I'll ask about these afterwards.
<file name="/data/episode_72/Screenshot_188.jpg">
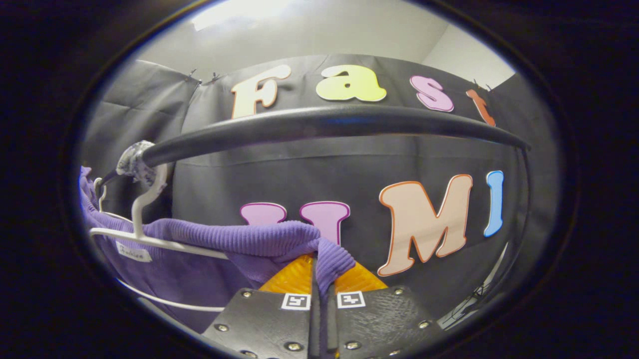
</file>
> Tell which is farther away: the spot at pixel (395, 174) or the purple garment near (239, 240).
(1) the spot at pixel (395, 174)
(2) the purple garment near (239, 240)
1
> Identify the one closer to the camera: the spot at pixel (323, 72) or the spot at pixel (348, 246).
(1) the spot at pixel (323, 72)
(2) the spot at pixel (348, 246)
2
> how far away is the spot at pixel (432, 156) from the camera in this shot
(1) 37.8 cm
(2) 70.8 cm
1
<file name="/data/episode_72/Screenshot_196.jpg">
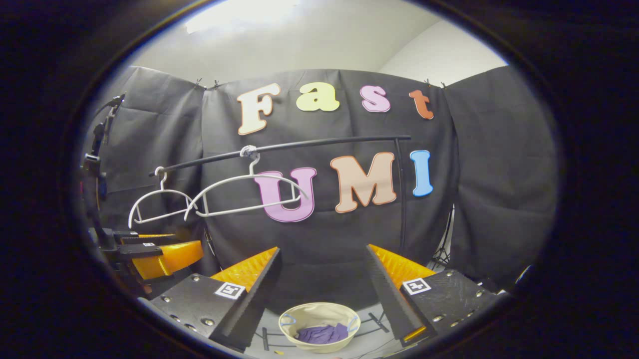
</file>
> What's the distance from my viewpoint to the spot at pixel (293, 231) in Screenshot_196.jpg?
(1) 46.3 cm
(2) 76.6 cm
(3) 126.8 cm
2
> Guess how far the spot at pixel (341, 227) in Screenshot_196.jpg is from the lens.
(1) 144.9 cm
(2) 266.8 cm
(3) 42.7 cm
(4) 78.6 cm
4
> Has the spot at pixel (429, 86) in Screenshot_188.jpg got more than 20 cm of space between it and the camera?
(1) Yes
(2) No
1
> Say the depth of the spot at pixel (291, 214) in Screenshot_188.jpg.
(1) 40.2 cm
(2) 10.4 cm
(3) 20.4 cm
1
